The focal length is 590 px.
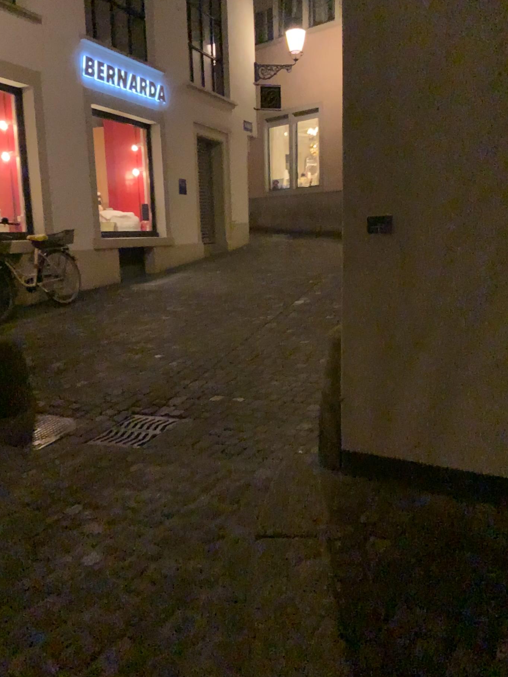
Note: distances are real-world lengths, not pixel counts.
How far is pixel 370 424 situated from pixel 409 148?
3.99 ft

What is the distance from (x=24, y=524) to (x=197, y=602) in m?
1.02

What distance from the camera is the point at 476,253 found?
93.3 inches

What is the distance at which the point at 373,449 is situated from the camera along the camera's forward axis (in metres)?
2.74

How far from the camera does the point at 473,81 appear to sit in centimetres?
226

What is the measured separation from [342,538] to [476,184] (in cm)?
147

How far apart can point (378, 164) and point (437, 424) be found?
1135 millimetres

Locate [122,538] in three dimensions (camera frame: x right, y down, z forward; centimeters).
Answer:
(-55, 83, 248)

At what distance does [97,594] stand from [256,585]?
0.57m

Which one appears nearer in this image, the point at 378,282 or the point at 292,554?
the point at 292,554

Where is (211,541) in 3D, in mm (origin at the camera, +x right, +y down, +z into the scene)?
(-172, 818, 2410)

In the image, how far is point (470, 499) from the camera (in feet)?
8.23

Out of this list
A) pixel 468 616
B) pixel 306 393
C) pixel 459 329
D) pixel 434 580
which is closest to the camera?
pixel 468 616

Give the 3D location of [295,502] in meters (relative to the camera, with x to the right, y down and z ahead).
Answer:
(0.18, 0.72, 2.62)

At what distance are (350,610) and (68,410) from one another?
2.80 metres

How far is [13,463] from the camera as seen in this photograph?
132 inches

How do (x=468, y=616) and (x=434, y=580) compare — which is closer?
(x=468, y=616)

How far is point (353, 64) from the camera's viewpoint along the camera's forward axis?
2468 mm

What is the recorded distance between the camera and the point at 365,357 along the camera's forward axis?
268 centimetres

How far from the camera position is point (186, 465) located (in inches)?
124

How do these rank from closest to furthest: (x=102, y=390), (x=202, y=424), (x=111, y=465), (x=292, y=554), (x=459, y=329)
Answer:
1. (x=292, y=554)
2. (x=459, y=329)
3. (x=111, y=465)
4. (x=202, y=424)
5. (x=102, y=390)

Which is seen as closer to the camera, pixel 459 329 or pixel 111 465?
pixel 459 329

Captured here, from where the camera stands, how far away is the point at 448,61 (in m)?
2.30
